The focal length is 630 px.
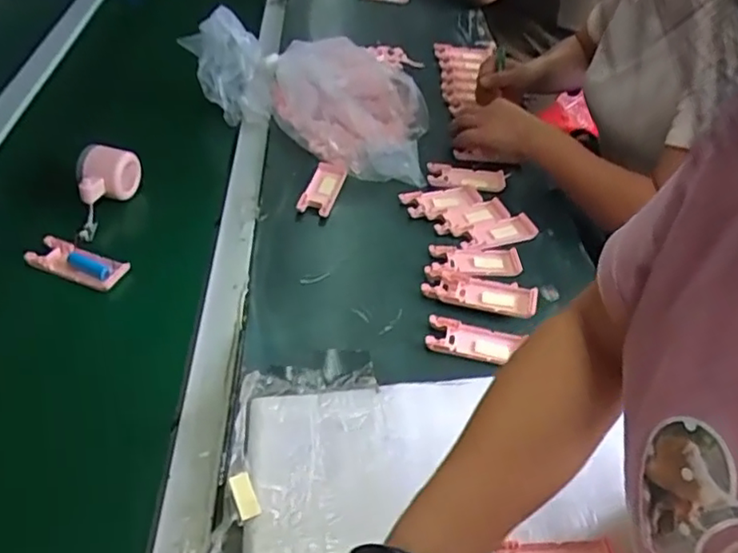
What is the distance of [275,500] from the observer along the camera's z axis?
0.494 m

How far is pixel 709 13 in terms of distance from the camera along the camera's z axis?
30.16 inches

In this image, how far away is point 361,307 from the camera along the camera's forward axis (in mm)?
674

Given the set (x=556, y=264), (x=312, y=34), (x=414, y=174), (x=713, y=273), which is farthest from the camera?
(x=312, y=34)

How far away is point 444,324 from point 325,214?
0.727 ft

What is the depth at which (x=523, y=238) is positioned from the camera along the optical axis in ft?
2.562

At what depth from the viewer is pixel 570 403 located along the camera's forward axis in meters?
0.375

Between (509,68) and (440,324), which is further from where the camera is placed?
(509,68)

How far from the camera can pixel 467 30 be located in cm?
124.6

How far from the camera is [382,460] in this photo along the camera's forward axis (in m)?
0.539

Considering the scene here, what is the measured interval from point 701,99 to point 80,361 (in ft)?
2.745

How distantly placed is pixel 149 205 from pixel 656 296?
2.271 ft

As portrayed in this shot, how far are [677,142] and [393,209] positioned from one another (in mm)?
344

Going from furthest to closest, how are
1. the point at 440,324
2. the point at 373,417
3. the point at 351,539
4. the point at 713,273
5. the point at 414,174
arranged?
the point at 414,174 > the point at 440,324 > the point at 373,417 > the point at 351,539 > the point at 713,273

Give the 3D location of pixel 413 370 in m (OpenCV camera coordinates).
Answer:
(0.044, 0.093, 0.620)

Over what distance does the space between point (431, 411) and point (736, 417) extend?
1.084 ft

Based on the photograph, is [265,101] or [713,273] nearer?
[713,273]

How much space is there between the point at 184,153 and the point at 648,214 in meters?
0.744

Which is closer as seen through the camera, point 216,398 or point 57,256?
point 216,398

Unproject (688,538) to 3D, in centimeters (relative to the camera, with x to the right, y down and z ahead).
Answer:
(14.3, 11.7, 28.0)

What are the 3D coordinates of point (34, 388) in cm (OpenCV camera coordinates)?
(-42.5, 14.3, 79.7)

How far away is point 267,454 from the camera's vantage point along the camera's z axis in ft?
1.706

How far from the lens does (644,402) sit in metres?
0.306
